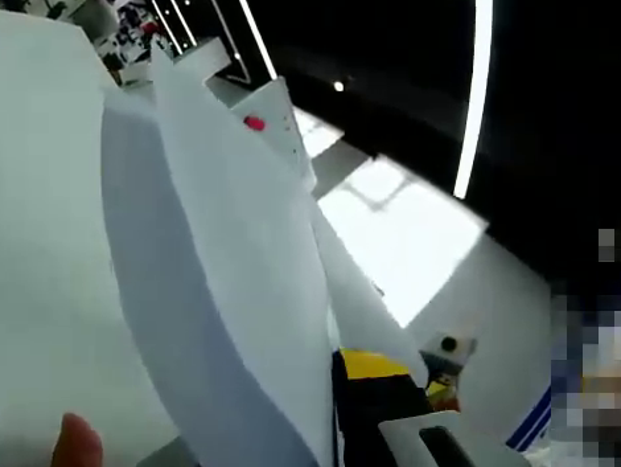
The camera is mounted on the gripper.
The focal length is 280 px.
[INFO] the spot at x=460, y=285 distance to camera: 2.6 m
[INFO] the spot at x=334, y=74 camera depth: 3.2 m
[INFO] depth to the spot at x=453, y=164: 2.8 m
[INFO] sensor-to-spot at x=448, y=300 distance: 2.5 m
